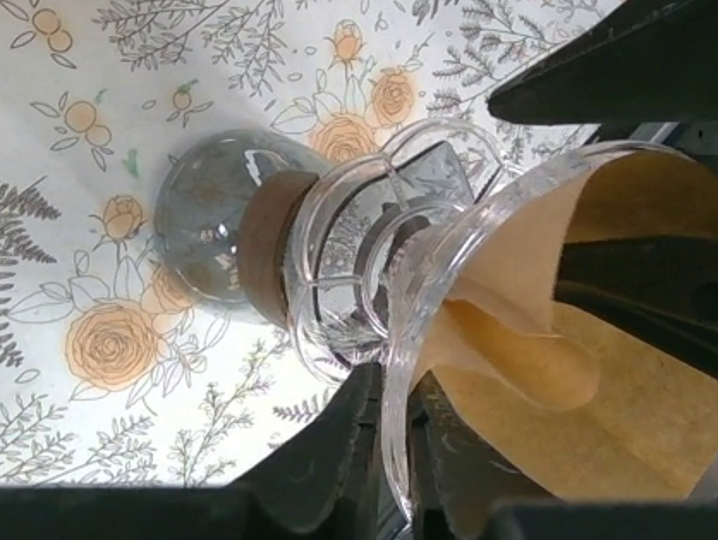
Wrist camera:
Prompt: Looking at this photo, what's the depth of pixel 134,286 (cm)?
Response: 30.5 cm

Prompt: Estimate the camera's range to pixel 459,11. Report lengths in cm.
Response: 37.6 cm

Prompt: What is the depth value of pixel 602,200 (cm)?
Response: 15.2 cm

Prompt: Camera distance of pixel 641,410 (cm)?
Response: 16.7 cm

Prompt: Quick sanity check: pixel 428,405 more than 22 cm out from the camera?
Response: no

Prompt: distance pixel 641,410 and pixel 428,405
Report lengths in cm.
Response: 7.7 cm

